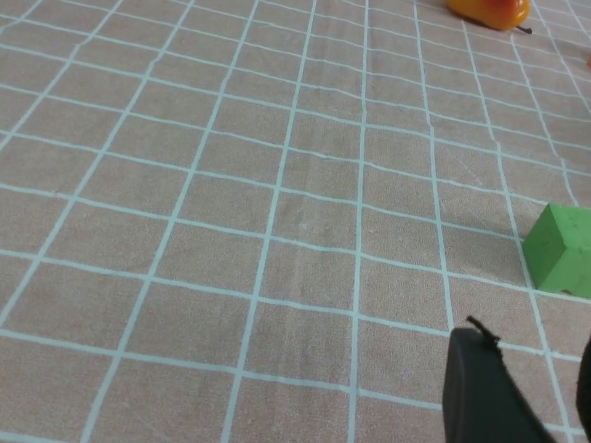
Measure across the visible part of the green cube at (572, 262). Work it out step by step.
Actual size: about 4.3 cm
Endpoints: (568, 293), (581, 207)
Size in pixels = sqrt((581 - 568)^2 + (293 - 207)^2) = 87 px
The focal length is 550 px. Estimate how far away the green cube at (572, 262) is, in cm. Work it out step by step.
Depth = focal length * actual size / size in pixels = 550 * 4.3 / 87 = 27.2 cm
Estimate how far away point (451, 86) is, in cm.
42.7
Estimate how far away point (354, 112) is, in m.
0.372
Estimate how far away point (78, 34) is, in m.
0.370
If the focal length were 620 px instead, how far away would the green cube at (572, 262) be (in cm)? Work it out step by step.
Depth = focal length * actual size / size in pixels = 620 * 4.3 / 87 = 30.6 cm
